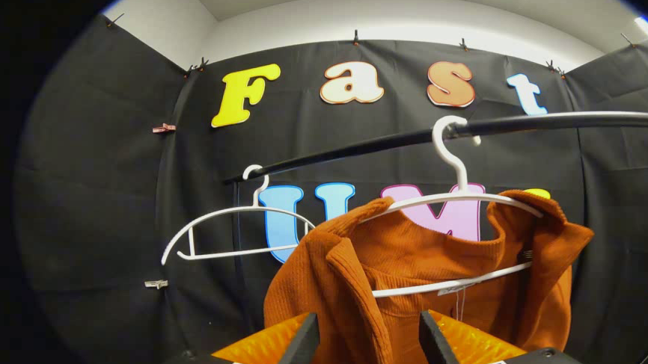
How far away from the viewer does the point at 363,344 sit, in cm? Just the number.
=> 13.6
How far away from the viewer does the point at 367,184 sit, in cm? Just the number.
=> 75.8
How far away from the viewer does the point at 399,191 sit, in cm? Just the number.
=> 72.7
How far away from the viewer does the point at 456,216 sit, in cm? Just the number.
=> 65.9
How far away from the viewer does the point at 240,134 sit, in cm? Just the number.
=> 87.5
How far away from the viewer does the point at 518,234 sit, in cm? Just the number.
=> 20.5
